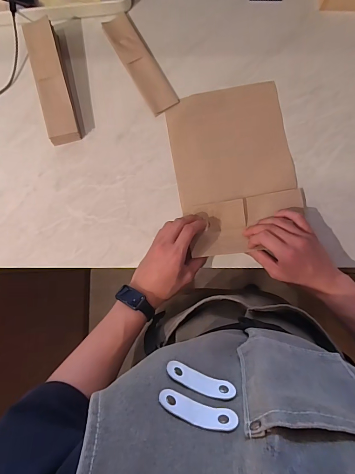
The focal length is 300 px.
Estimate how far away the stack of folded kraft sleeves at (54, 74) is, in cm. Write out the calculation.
Endpoints: (36, 20), (66, 143)
Real size ≈ 21.9 cm
Size in the image = √((66 - 36)² + (143 - 20)²) = 127 px
Depth = focal length × real size / size in the image = 300 × 21.9 / 127 = 51.7 cm
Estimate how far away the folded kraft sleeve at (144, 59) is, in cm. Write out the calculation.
Endpoints: (113, 18), (168, 109)
Real size ≈ 19.0 cm
Size in the image = √((168 - 113)² + (109 - 18)²) = 106 px
Depth = focal length × real size / size in the image = 300 × 19.0 / 106 = 53.8 cm
